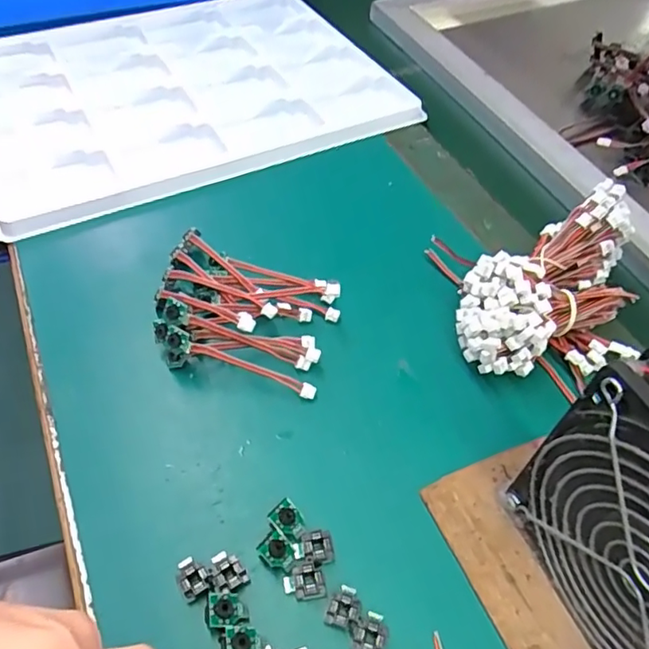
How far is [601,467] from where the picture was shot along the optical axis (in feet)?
0.67

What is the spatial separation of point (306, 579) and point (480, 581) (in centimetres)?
8.2

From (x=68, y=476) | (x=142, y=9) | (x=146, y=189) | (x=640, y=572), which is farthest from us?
(x=142, y=9)

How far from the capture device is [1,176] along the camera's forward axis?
52.3 cm

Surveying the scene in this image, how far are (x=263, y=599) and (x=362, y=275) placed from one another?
0.23m

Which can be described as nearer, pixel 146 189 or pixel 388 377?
pixel 388 377

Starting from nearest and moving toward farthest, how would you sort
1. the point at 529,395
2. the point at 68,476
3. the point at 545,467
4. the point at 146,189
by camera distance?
the point at 545,467
the point at 68,476
the point at 529,395
the point at 146,189

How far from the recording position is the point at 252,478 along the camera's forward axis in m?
0.28

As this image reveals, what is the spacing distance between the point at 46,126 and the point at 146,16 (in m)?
0.19

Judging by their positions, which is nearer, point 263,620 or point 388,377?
point 263,620

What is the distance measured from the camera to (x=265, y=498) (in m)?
0.28

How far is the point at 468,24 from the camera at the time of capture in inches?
25.93

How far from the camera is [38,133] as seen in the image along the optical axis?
1.560 ft

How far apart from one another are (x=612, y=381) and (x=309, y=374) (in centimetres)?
17.4

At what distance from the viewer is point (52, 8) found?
0.57m

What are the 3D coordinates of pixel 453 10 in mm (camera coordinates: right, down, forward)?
(146, -356, 653)

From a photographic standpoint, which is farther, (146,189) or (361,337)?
(146,189)

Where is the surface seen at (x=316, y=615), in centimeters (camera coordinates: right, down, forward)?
(-0.4, 13.1, 24.3)

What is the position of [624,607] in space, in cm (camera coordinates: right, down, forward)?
(11.5, 10.9, 21.2)

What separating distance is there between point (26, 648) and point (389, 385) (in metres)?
0.23

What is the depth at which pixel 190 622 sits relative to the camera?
0.24 metres

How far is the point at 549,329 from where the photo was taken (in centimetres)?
31.3

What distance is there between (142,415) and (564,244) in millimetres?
282
